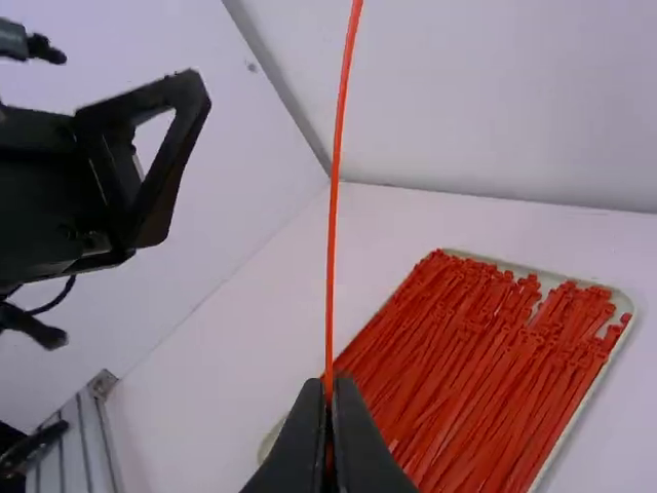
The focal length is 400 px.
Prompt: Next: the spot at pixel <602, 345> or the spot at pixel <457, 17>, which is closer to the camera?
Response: The spot at pixel <602, 345>

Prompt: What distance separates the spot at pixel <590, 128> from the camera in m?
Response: ~0.466 m

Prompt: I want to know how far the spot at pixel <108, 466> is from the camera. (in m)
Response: ~0.562 m

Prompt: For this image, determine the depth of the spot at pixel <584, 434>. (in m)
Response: ~0.333 m

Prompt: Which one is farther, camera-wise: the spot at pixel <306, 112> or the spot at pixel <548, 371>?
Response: The spot at pixel <306, 112>

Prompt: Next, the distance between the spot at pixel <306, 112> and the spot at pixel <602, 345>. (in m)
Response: ~0.709 m

